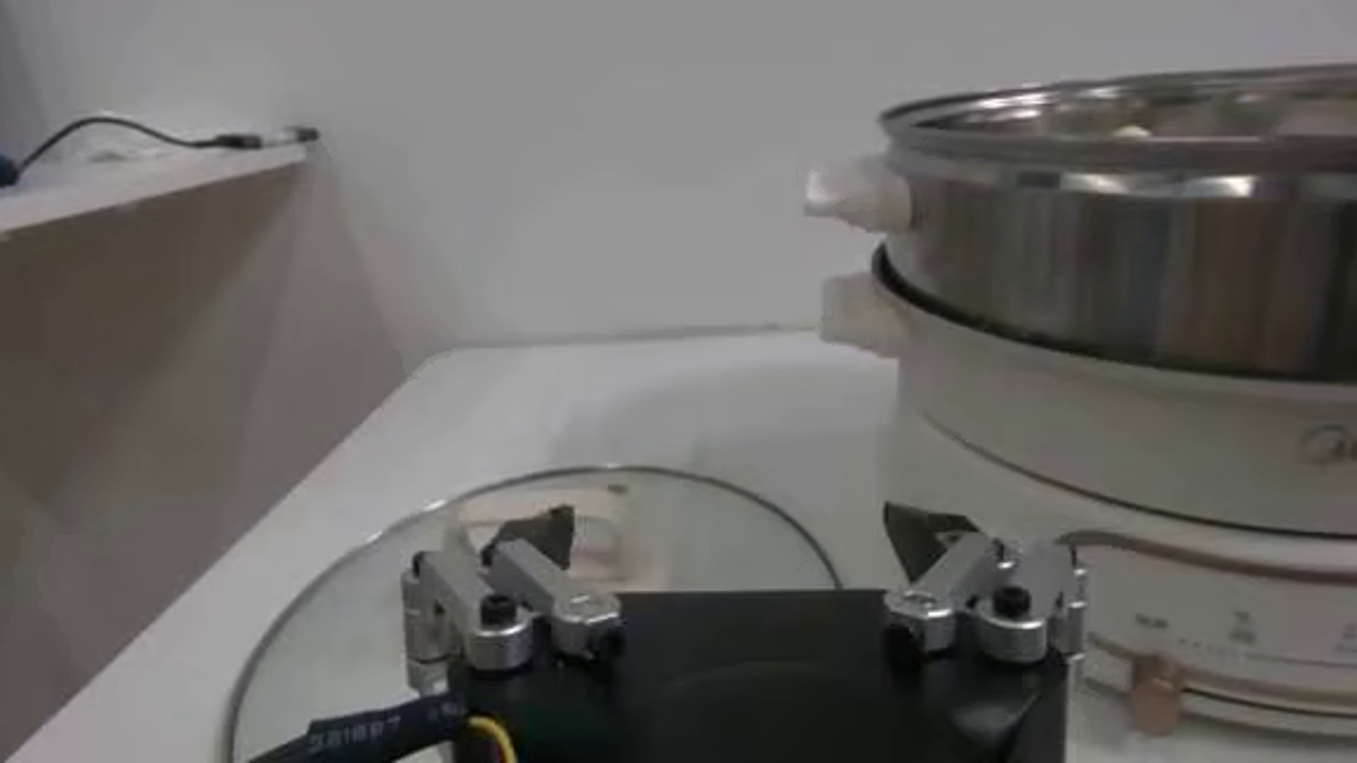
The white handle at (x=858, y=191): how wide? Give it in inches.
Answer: 1.8
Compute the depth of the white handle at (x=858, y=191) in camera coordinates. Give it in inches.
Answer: 13.1
